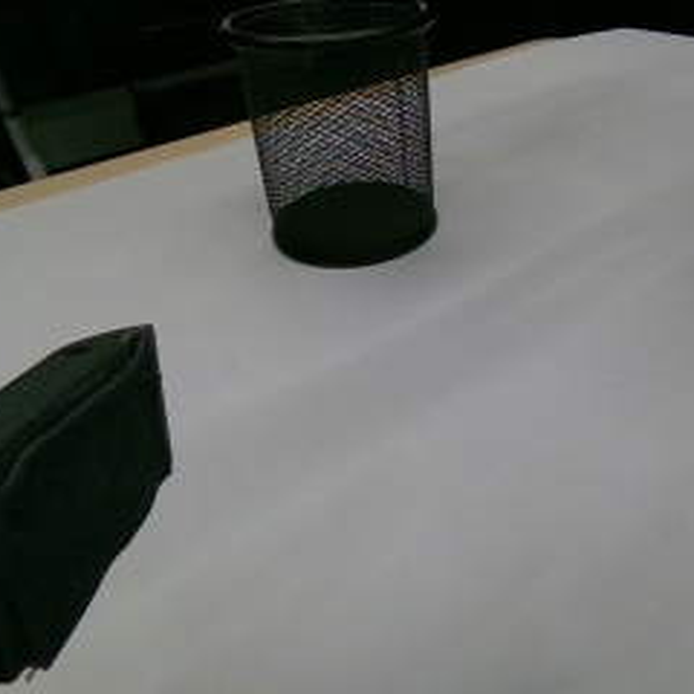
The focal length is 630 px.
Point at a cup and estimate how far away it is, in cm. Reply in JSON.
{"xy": [331, 53], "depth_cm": 24.1}
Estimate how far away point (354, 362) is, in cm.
23.9
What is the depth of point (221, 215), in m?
0.35
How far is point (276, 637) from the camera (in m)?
0.15
